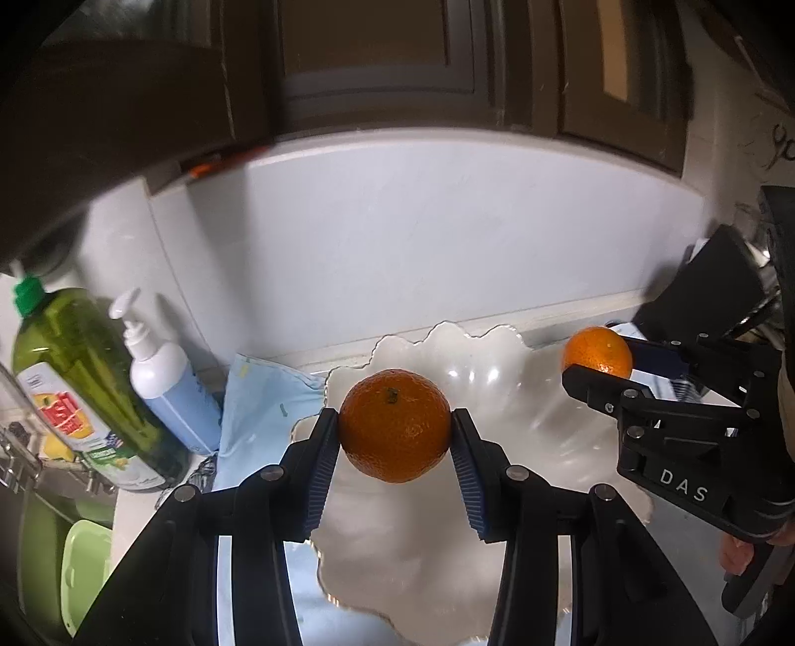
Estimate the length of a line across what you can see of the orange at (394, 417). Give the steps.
True size ≈ 4.5 cm
Endpoints: (393, 368), (396, 483)
Size in the image = √((396 − 393)² + (483 − 368)²) = 115 px
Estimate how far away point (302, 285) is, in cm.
25.4
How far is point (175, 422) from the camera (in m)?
0.219
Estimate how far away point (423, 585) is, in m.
0.165
